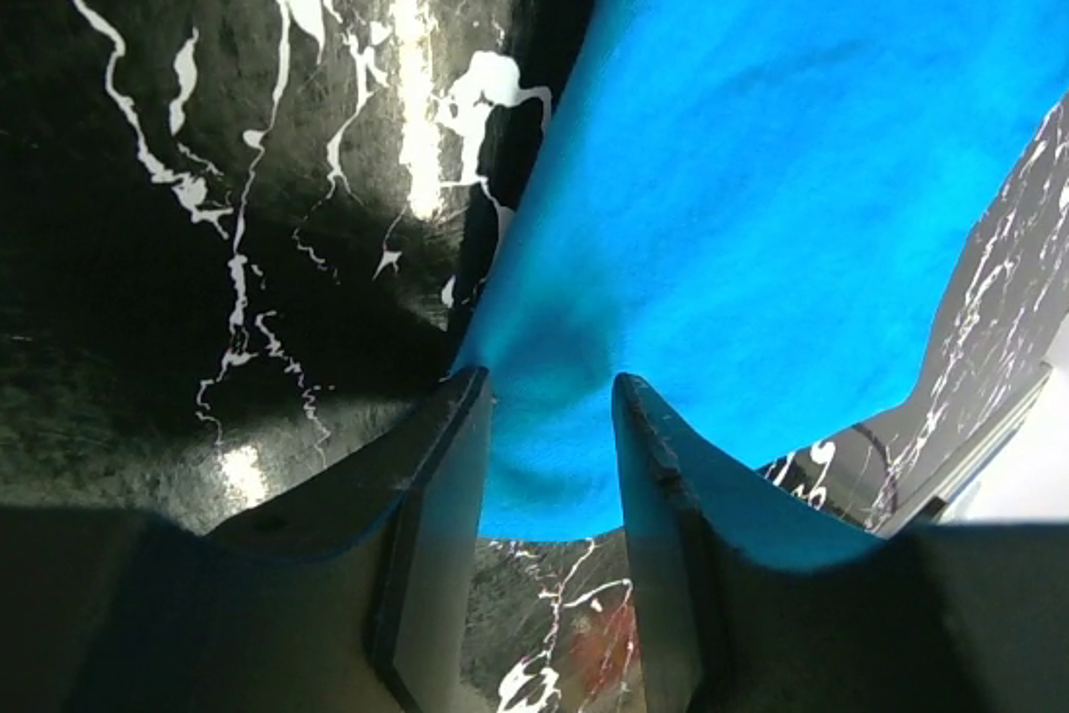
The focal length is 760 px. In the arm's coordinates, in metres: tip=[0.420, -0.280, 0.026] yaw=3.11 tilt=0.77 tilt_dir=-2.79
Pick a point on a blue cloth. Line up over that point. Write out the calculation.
Blue cloth: pixel (849, 6)
Spot straight below the gripper: (527, 375)
Error right in the picture ≈ 0.079 m
Error up in the picture ≈ 0.062 m
Picture right, in the arm's axes = (cos(yaw), sin(yaw)) = (cos(3.11), sin(3.11)) = (-1.000, 0.032)
Picture up, in the arm's axes = (-sin(yaw), cos(yaw)) = (-0.032, -1.000)
Move = error right × picture right + error up × picture up = 0.079 × (-1.000, 0.032) + 0.062 × (-0.032, -1.000) = (-0.081, -0.059) m
Target = tip + move = (0.420, -0.280) + (-0.081, -0.059) = (0.339, -0.339) m
Distance to move = √((-0.081)² + (-0.059)²) = 0.100 m
Lined up before the move (within 0.02 m)? 0.100 ≥ 0.02, so no
